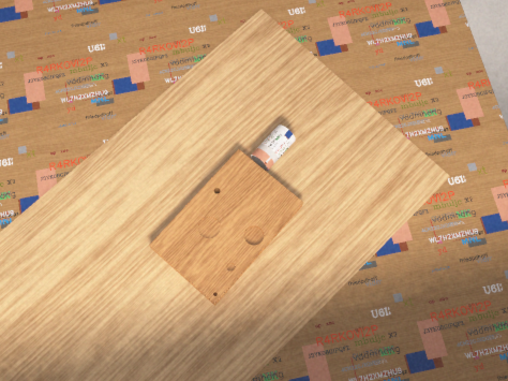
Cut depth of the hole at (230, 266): 0.5 cm
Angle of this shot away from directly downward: 17 deg
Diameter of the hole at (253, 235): 2.7 cm
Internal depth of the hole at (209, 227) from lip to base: 0.3 cm
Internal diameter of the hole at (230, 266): 1.2 cm
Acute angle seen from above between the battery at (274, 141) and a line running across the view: 49 deg
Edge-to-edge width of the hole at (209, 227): 3.1 cm
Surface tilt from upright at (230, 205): 90 deg
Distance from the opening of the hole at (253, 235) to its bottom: 0.7 cm
